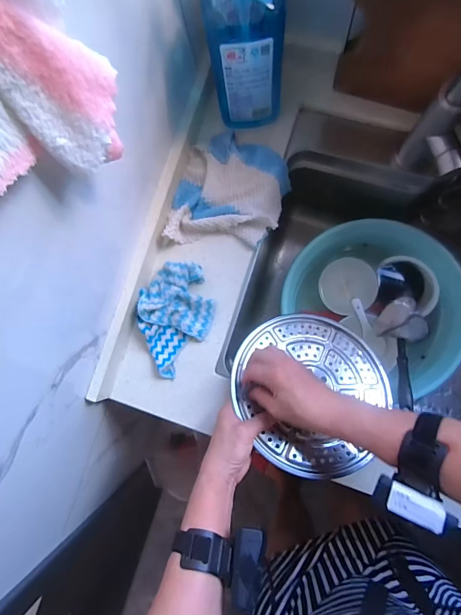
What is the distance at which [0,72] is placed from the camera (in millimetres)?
206

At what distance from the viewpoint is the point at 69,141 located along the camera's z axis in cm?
26.2

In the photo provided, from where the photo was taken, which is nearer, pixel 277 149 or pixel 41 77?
pixel 41 77

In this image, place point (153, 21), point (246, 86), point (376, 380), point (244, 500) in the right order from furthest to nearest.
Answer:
point (244, 500) → point (376, 380) → point (246, 86) → point (153, 21)

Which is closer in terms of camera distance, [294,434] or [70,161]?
[70,161]

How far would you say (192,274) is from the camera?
19.87 inches

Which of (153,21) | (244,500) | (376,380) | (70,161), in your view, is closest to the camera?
(70,161)

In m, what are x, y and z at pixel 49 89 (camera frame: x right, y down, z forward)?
(-0.125, -0.151, 0.234)

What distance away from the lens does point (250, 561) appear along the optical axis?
352mm

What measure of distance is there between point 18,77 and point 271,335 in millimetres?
410

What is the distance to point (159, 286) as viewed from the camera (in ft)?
1.667

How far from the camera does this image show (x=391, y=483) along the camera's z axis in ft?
1.087

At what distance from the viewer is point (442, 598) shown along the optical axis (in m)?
0.467

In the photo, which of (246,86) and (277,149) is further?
(277,149)

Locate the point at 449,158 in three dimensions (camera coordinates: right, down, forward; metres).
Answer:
(0.290, -0.197, 0.446)

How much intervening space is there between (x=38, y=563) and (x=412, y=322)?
72.4 cm

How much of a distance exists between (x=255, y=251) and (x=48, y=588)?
1.612m

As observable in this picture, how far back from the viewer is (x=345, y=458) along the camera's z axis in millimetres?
454

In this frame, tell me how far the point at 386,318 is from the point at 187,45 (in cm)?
54.6

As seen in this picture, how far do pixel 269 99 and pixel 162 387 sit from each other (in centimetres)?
44.7

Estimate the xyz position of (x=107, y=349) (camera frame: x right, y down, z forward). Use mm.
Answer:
(-180, 62, 493)

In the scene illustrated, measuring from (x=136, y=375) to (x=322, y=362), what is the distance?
0.933 ft

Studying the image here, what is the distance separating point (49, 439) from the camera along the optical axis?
1.400ft
